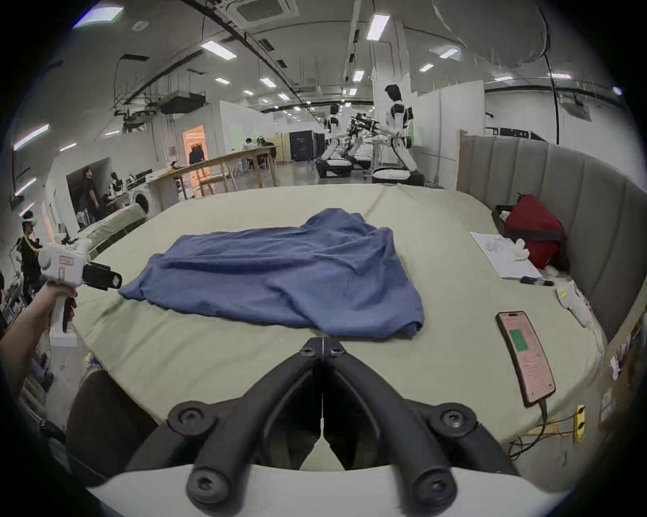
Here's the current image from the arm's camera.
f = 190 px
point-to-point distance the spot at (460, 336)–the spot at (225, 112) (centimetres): 819.2
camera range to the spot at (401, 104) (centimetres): 167.6
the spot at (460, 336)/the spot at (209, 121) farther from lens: spot at (209, 121)
